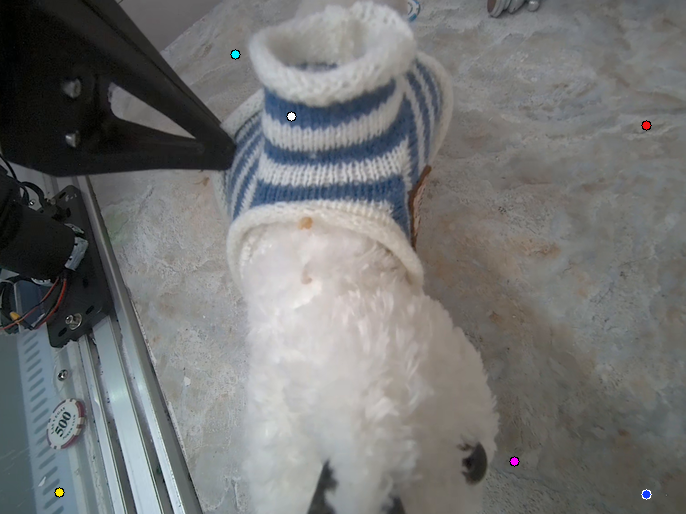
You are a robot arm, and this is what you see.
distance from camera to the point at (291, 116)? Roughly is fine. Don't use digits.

eleven centimetres

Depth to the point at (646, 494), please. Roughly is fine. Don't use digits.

sixteen centimetres

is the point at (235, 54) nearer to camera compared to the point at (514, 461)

nope

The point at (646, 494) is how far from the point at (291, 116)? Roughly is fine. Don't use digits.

twenty-six centimetres

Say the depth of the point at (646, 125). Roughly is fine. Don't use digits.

twenty-four centimetres

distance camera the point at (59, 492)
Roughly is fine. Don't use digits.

twenty-six centimetres

